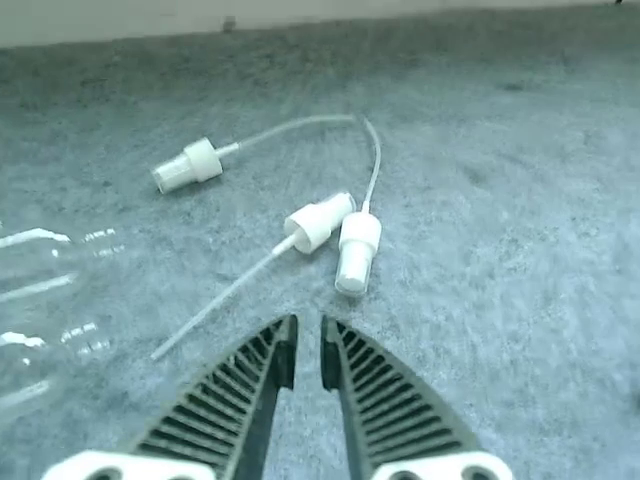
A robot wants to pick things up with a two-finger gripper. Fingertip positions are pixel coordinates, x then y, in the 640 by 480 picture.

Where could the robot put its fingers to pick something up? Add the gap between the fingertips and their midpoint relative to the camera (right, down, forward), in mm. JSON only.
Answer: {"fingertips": [[133, 190], [241, 160]], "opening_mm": 69, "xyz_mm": [-91, -42, 290]}

